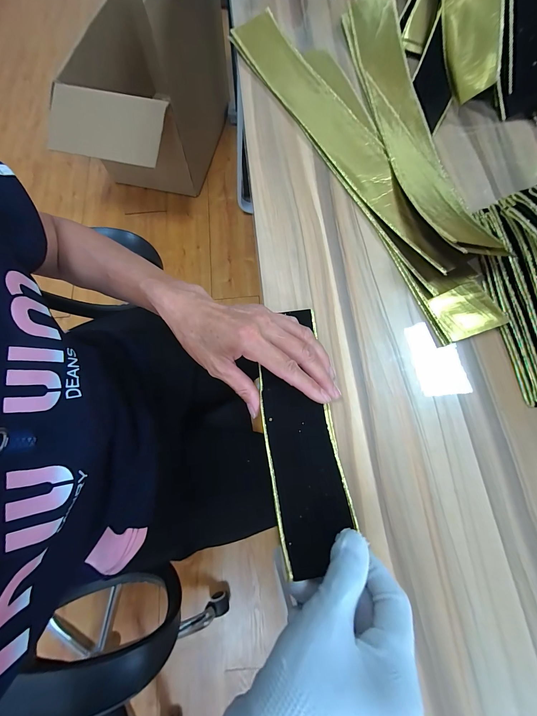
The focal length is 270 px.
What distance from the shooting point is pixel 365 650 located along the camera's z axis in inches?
6.47

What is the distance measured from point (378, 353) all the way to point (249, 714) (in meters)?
0.256

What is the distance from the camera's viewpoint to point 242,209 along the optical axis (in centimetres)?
121.9

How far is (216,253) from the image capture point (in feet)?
4.191

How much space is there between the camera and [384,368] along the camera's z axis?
0.886ft

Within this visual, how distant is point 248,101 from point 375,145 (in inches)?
7.79

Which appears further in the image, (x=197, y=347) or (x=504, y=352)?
(x=504, y=352)

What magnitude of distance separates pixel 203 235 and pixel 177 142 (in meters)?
0.369

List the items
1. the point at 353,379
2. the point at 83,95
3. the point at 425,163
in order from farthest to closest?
the point at 83,95
the point at 425,163
the point at 353,379

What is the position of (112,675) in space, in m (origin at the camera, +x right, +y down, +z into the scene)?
(-0.156, 0.315, 0.281)

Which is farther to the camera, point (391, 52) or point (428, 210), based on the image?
point (391, 52)

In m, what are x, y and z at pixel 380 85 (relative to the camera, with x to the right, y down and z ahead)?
(0.152, -0.372, 0.365)

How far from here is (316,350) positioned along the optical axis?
243mm

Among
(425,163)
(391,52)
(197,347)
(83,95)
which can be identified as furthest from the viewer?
(83,95)

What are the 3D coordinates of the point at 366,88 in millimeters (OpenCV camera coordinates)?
(133, -366, 362)

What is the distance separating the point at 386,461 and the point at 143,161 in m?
1.401

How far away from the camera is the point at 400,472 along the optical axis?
24.7 centimetres

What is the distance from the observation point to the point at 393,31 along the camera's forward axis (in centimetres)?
36.6

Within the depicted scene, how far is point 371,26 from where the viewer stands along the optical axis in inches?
14.75

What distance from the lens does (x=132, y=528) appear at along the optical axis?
1.179ft

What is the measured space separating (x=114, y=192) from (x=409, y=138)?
1.456 meters

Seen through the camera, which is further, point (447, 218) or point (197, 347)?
point (447, 218)

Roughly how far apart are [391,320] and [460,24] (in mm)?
381
